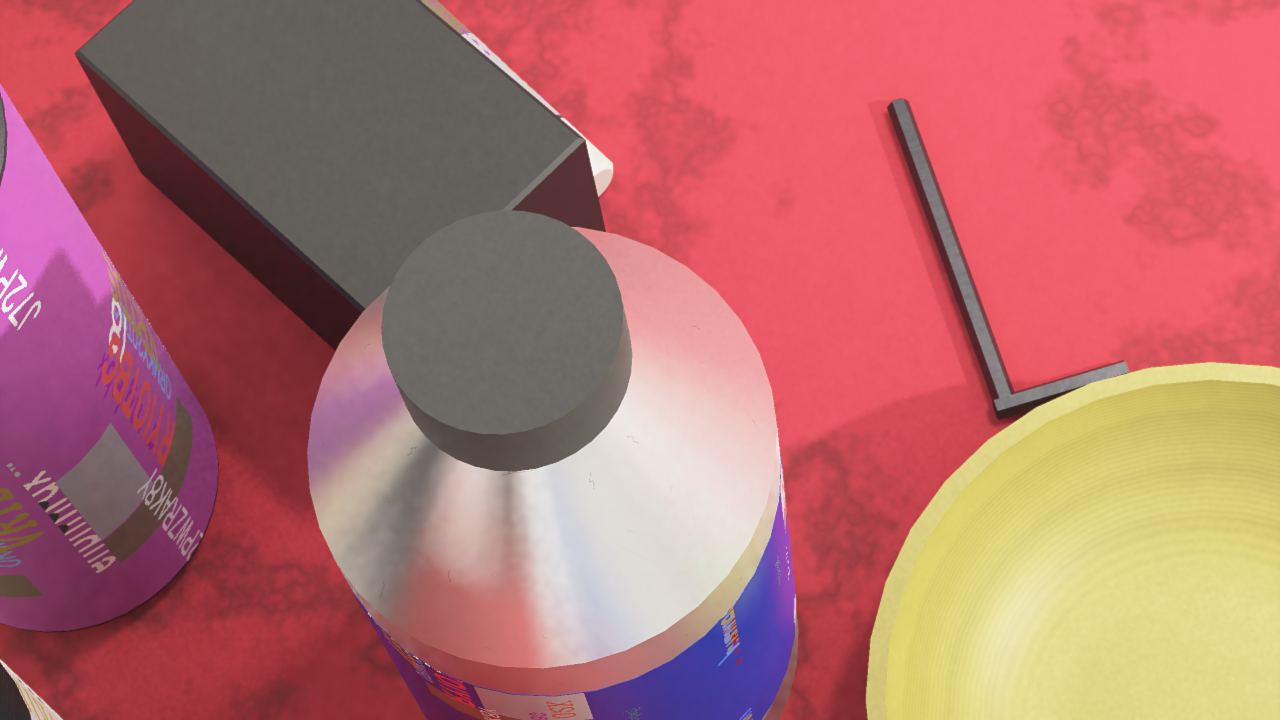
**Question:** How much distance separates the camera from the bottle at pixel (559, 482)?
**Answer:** 13.9 inches

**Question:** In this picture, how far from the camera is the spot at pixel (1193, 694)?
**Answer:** 17.8 inches

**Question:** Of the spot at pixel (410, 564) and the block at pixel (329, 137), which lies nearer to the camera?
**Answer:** The spot at pixel (410, 564)

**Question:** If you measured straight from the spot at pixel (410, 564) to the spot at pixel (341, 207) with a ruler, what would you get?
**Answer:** 3.9 inches

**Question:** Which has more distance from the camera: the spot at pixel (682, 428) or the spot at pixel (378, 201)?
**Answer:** The spot at pixel (378, 201)

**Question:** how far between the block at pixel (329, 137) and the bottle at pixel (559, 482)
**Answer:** 4.8 inches

